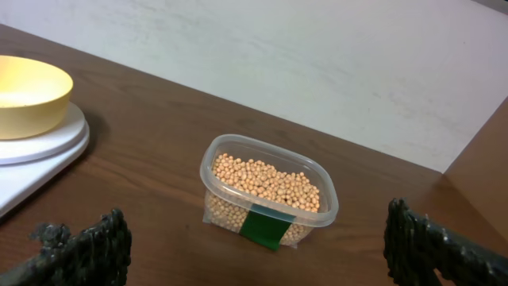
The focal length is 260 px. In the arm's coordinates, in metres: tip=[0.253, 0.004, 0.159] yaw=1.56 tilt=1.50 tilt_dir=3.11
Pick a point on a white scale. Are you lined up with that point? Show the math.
White scale: at (36, 156)
Spot straight below the gripper: below the image
Offset right in the image ≈ -0.193 m
Offset up in the image ≈ 0.155 m
Image right, in the arm's axes = (cos(yaw), sin(yaw)) = (cos(1.56), sin(1.56)) = (0.011, 1.000)
Image up, in the arm's axes = (-sin(yaw), cos(yaw)) = (-1.000, 0.011)
Move = offset right * image right + offset up * image up = -0.193 * (0.011, 1.000) + 0.155 * (-1.000, 0.011) = (-0.157, -0.191) m
Target = tip + move = (0.253, 0.004) + (-0.157, -0.191) = (0.096, -0.187) m
Length of the move = sqrt((-0.157)^2 + (-0.191)^2) = 0.247 m
Lined up (within 0.02 m)? 0.247 >= 0.02, so no
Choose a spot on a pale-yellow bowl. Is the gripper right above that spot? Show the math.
Pale-yellow bowl: at (36, 83)
Spot straight below the gripper: below the image
Offset right in the image ≈ -0.250 m
Offset up in the image ≈ 0.240 m
Image right, in the arm's axes = (cos(yaw), sin(yaw)) = (cos(1.56), sin(1.56)) = (0.011, 1.000)
Image up, in the arm's axes = (-sin(yaw), cos(yaw)) = (-1.000, 0.011)
Move = offset right * image right + offset up * image up = -0.250 * (0.011, 1.000) + 0.240 * (-1.000, 0.011) = (-0.243, -0.247) m
Target = tip + move = (0.253, 0.004) + (-0.243, -0.247) = (0.010, -0.243) m
Length of the move = sqrt((-0.243)^2 + (-0.247)^2) = 0.346 m
Lined up (within 0.02 m)? 0.346 >= 0.02, so no
